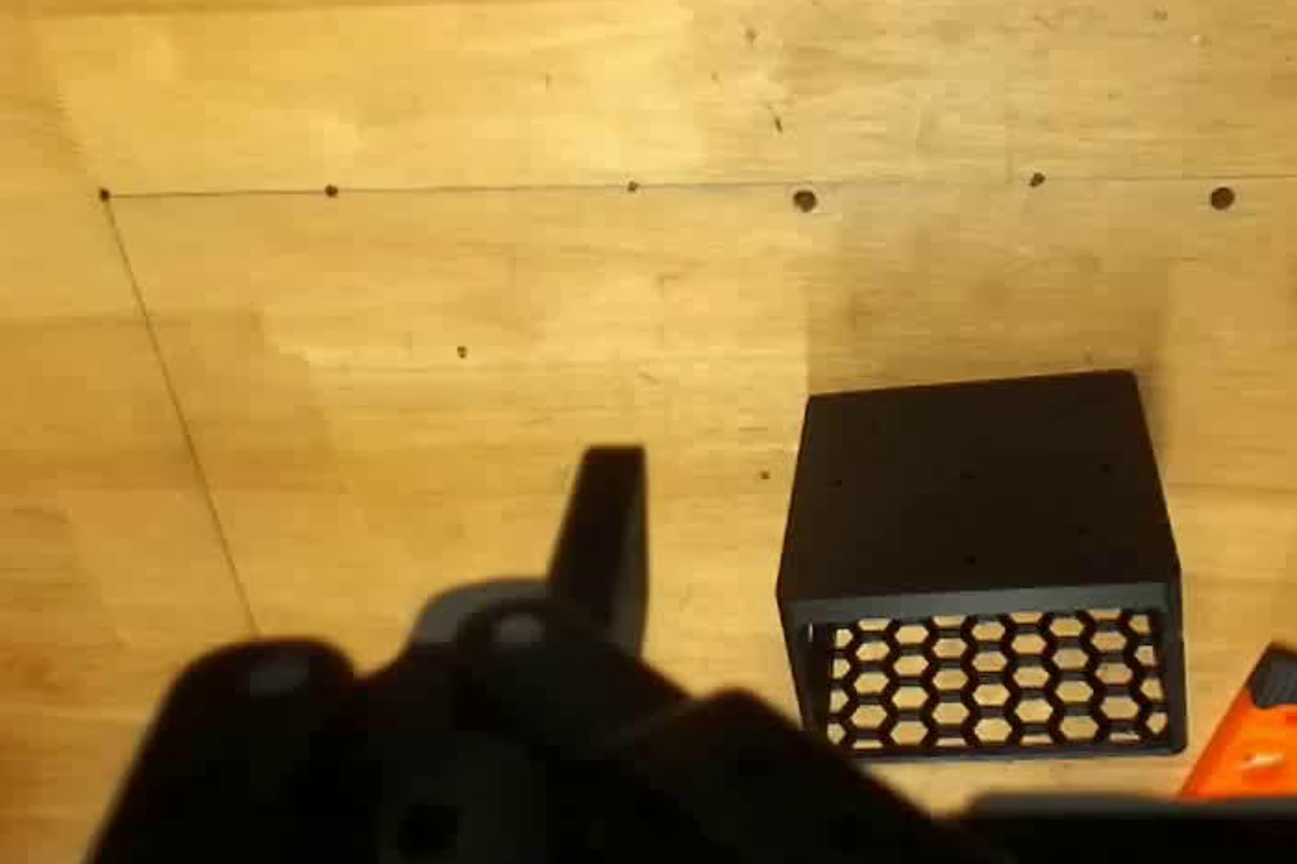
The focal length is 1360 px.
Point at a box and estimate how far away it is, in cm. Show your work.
Position in the image: (981, 494)
Endpoints: (778, 578), (1178, 562)
Apparent span = sqrt((1178 - 778)**2 + (578 - 562)**2) = 400 px
True span ~ 13.4 cm
Depth = focal length * true span / apparent span = 1360 * 13.4 / 400 = 45.6 cm
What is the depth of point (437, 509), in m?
0.641
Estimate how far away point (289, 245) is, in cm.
58.2
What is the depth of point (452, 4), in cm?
52.1
